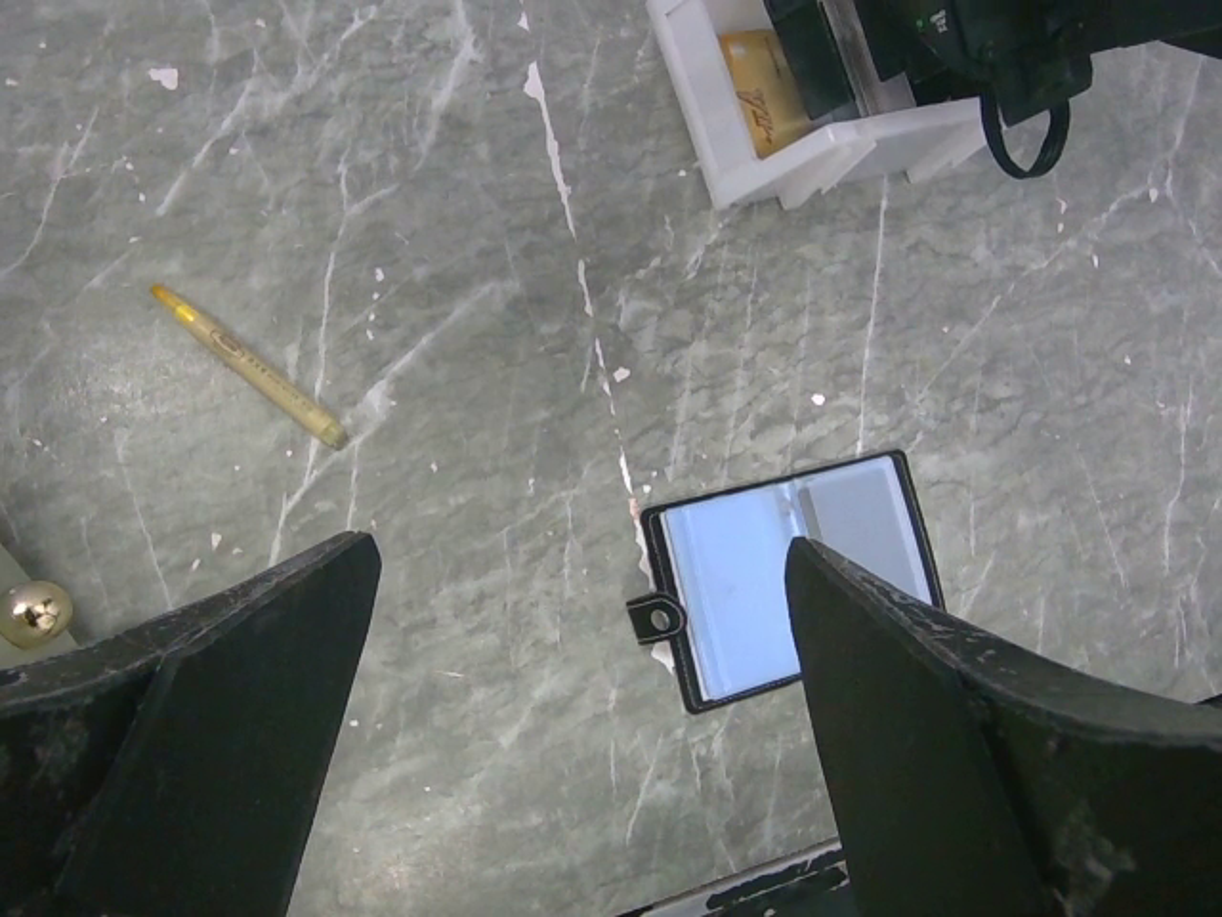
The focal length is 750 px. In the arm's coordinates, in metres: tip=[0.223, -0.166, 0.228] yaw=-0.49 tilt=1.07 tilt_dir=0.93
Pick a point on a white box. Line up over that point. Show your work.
White box: at (923, 142)
Where the gripper would land: (496, 581)
Error right in the picture ≈ 0.215 m
Error up in the picture ≈ 0.236 m
Picture right, in the arm's axes = (cos(yaw), sin(yaw)) = (cos(-0.49), sin(-0.49)) = (0.882, -0.471)
Picture up, in the arm's axes = (-sin(yaw), cos(yaw)) = (0.471, 0.882)
Move = error right × picture right + error up × picture up = 0.215 × (0.882, -0.471) + 0.236 × (0.471, 0.882) = (0.301, 0.107) m
New position = tip + move = (0.223, -0.166) + (0.301, 0.107) = (0.524, -0.059) m
Distance to move = √(0.301² + 0.107²) = 0.319 m
Lined up before the move (within 0.02 m)? 0.319 ≥ 0.02, so no
